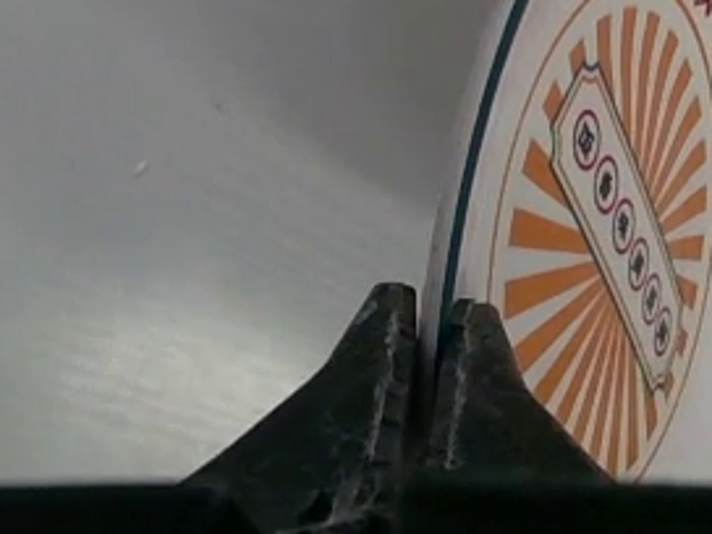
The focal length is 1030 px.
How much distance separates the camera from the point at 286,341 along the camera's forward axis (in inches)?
9.89

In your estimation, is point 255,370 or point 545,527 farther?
point 255,370

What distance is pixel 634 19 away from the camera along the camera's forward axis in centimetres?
19.1

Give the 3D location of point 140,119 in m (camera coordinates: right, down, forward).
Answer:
(-0.043, -0.030, 0.212)

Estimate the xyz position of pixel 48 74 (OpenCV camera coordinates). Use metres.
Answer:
(-0.058, -0.037, 0.201)

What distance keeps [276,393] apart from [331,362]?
14.4cm

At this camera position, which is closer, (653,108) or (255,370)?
(653,108)

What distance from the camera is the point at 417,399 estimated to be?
11.1 centimetres

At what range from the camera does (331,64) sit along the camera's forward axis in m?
0.22

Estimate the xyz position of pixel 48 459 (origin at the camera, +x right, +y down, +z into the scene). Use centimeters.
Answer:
(-6.8, 4.3, 24.4)

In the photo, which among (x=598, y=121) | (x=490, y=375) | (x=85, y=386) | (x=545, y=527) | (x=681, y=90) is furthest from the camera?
(x=85, y=386)

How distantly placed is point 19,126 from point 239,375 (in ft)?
0.26

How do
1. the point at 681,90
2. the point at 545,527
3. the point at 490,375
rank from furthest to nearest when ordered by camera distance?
1. the point at 681,90
2. the point at 490,375
3. the point at 545,527

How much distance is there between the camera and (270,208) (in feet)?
0.76

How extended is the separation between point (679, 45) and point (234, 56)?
0.299ft

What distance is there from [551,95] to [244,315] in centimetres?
9.9

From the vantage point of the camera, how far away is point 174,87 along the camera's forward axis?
21.1 centimetres

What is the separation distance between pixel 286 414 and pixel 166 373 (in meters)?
0.15

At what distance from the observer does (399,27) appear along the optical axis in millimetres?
219

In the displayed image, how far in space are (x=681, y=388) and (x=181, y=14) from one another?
14.0 centimetres

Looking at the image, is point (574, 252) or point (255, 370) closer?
point (574, 252)

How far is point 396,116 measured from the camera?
0.23 metres

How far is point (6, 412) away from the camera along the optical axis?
0.23m
